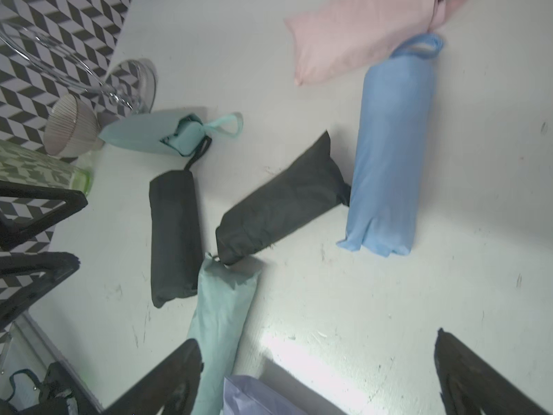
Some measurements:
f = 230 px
Looking through the camera, the point at (x=87, y=51) is about 565mm away.
As far as I can tell, the point at (x=301, y=138) is 295mm from the camera.
In this image, the depth of the point at (x=133, y=57) is roughly 548mm.
Depth-wise, of the point at (x=532, y=371) and the point at (x=196, y=99), the nearer is the point at (x=532, y=371).
